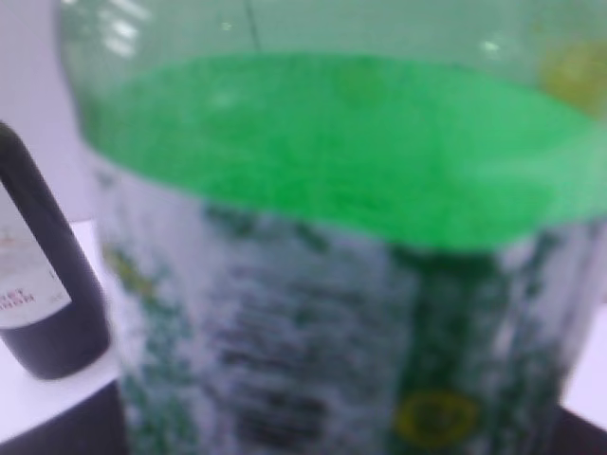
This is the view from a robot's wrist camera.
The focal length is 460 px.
true distance the point at (109, 419) to the point at (9, 227) (inches):
8.4
dist the point at (9, 264) to the point at (92, 417) (inches):
8.6
the point at (92, 417) depth from viewpoint (inches):
2.7
the point at (9, 227) distance from viewpoint (inches):
9.5
point-to-point distance the point at (8, 163)–the point at (50, 143) (inches):
8.7
